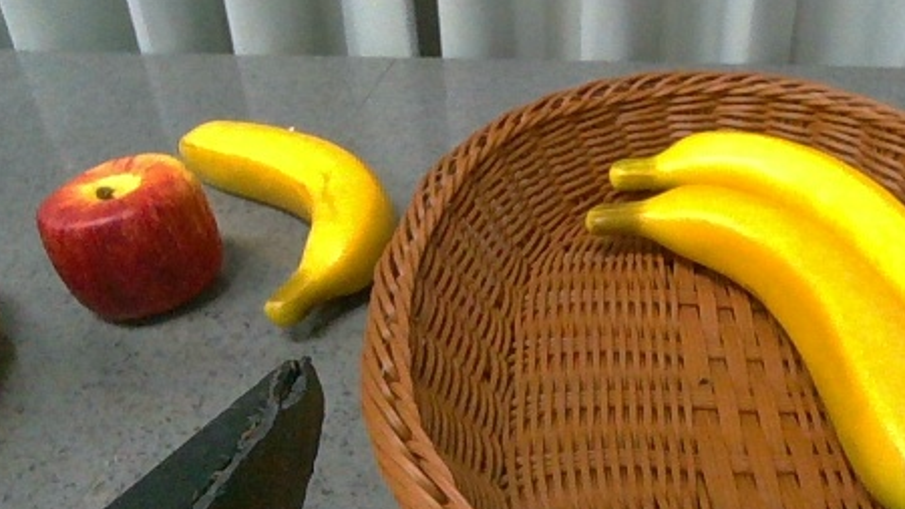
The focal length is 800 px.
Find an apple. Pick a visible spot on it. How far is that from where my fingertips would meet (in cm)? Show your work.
Where the fingertips would meet: pixel (619, 375), depth ≈ 10.0 cm
Apple: pixel (127, 230), depth ≈ 32.9 cm
Forward = object depth − fingertip depth = 32.9 − 10.0 = 22.9 cm
Right of the fingertips ≈ -18.5 cm
Down from the fingertips ≈ -0.8 cm
Total distance = √(forward² + right² + down²) = √(22.9² + (-18.5)² + (-0.8)²) = 29.4 cm
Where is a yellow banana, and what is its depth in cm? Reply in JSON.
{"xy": [825, 186], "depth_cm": 36.1}
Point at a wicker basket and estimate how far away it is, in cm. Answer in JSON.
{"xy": [606, 445], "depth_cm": 27.7}
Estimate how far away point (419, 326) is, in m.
0.273
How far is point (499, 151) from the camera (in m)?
0.367
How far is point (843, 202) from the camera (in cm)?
35.1
